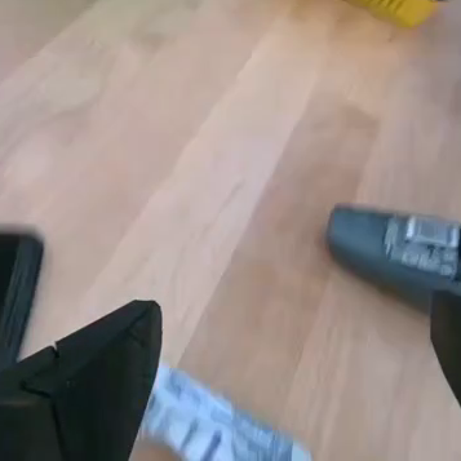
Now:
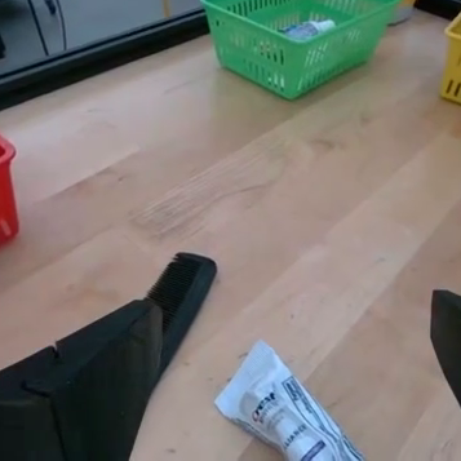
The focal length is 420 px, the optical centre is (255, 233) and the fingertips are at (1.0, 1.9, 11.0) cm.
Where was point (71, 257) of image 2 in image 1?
out of view
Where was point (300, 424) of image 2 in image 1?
[191, 421]
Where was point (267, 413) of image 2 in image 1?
[153, 422]
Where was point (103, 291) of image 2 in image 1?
out of view
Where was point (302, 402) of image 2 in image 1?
[189, 395]
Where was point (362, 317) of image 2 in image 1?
[231, 260]
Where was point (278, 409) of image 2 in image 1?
[163, 415]
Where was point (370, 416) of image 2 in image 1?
[253, 374]
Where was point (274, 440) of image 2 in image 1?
[165, 443]
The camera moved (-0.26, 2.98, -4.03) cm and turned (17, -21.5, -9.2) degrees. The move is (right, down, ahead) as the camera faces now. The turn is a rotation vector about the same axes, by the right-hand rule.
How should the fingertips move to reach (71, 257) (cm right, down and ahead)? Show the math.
Match in image 1: out of view, so can't triangulate
Depth by eye ≈ 23.1 cm
Right of the camera = (x - centre x) · depth / focal length = (71 - 255) · 23.1 / 420 = -10.1 cm
Down from the camera = (y - centre y) · depth / focal length = (257 - 233) · 23.1 / 420 = 1.3 cm
From the fingertips = (right, down, depth) - fingertips = (-10.1, 1.3, 23.1) - (1.0, 1.9, 11.0) = (-11.1, -0.6, 12.1) cm
Between the fingers? no
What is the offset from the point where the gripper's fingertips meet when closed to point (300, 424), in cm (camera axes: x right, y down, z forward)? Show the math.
Match in image 1: (191, 421)
Lens distortion: small
Without the rotation = (191, 421) rotated by (-17, 21.5, 9.2) degrees = (307, 597)
Disparity in y = 597 - 424 = 173 px
Pixels from centre = 597 - 233 = 364 px
Depth = (focal length · move down - pixels from centre · move ahead) / disparity = (420 · 2.98 - 364 · (-4.03)) / 173 = (1251.6 - (-1466.92)) / 173 = 2718.52 / 173 = 15.7 cm
Right of the camera = (x - centre x) · depth / focal length = (300 - 255) · 15.7 / 420 = 1.7 cm
Down from the camera = (y - centre y) · depth / focal length = (424 - 233) · 15.7 / 420 = 7.1 cm
From the fingertips = (right, down, depth) - fingertips = (1.7, 7.1, 15.7) - (1.0, 1.9, 11.0) = (0.7, 5.2, 4.7) cm
Between the fingers? no
